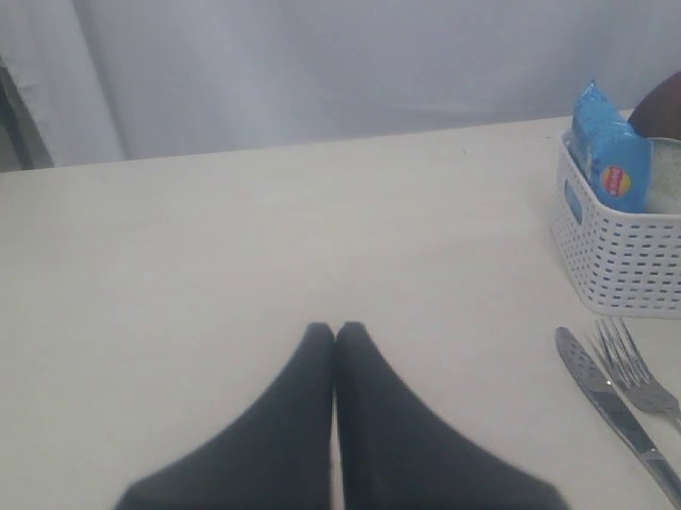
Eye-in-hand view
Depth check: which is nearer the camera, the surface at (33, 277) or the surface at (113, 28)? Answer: The surface at (33, 277)
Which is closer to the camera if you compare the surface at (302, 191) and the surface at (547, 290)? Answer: The surface at (547, 290)
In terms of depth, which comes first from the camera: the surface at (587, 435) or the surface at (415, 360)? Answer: The surface at (587, 435)
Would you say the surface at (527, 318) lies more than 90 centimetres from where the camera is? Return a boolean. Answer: False
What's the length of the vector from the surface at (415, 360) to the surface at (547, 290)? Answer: 12.9 centimetres
